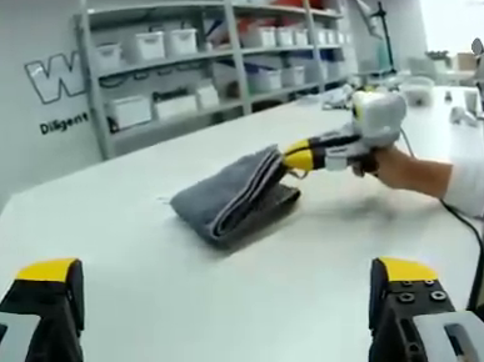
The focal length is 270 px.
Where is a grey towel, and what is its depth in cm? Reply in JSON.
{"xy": [244, 196], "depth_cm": 38.4}
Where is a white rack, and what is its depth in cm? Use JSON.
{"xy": [196, 8], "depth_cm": 253.7}
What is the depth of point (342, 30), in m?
4.481
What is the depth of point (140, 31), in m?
2.670
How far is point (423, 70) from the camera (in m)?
2.258
